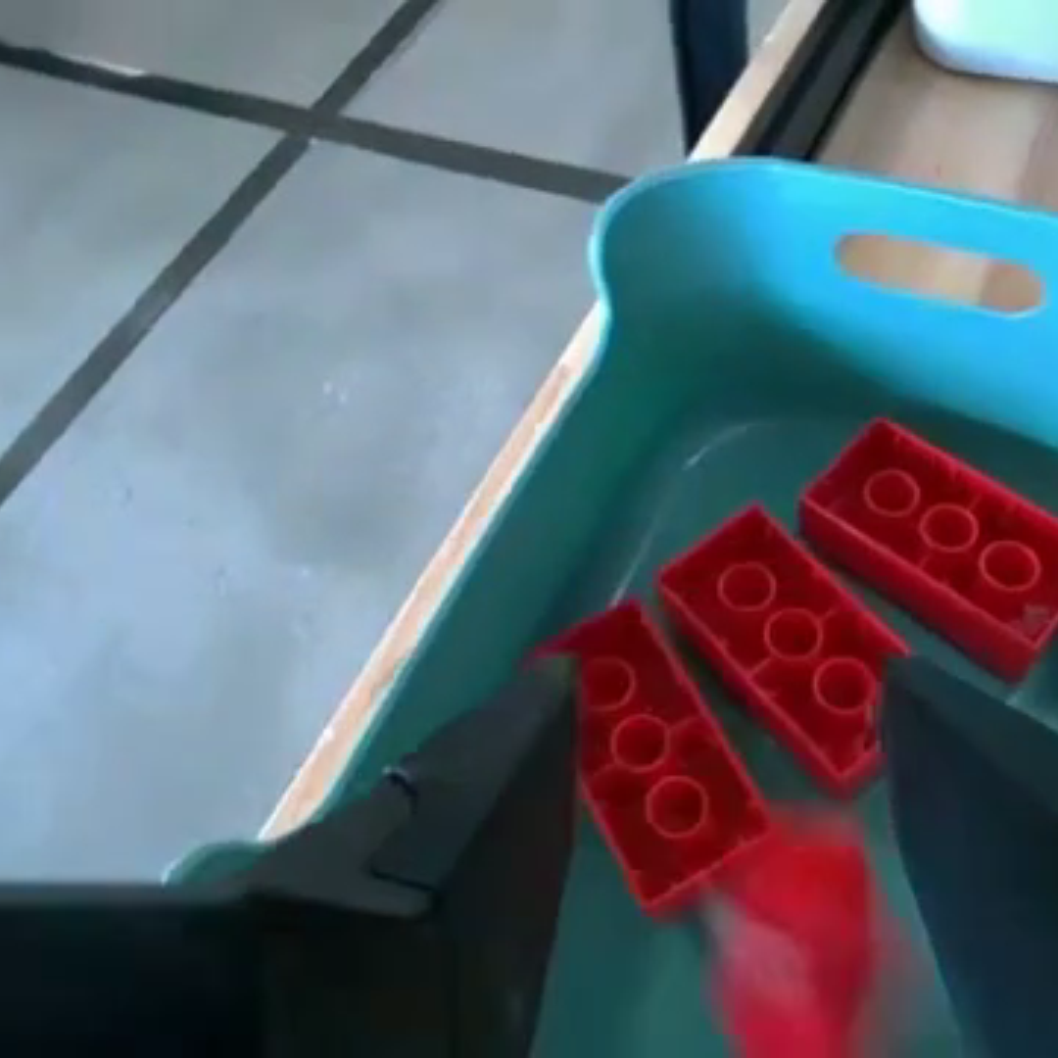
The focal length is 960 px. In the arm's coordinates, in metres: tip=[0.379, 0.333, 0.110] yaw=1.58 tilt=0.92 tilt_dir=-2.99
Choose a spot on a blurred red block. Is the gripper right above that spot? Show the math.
Blurred red block: pixel (786, 927)
Spot straight below the gripper: (800, 889)
Gap right in the image ≈ -0.004 m
Gap up in the image ≈ -0.007 m
Image right, in the arm's axes = (cos(yaw), sin(yaw)) = (cos(1.58), sin(1.58)) = (-0.009, 1.000)
Image up, in the arm's axes = (-sin(yaw), cos(yaw)) = (-1.000, -0.009)
Move = gap right × image right + gap up × image up = -0.004 × (-0.009, 1.000) + (-0.007) × (-1.000, -0.009) = (0.007, -0.004) m
New position = tip + move = (0.379, 0.333) + (0.007, -0.004) = (0.386, 0.329) m
Length of the move = √(0.007² + (-0.004)²) = 0.008 m
Lined up (within 0.02 m)? 0.008 < 0.02, so yes
